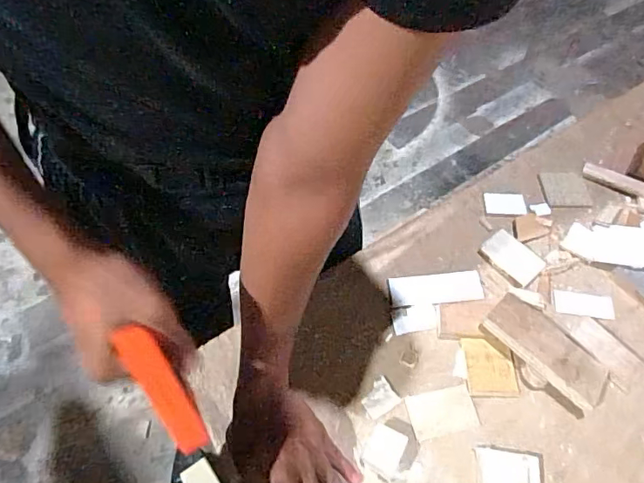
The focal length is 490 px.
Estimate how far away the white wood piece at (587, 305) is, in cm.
65.6
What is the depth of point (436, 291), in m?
0.65
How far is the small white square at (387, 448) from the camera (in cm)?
53.7
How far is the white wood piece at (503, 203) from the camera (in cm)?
73.5
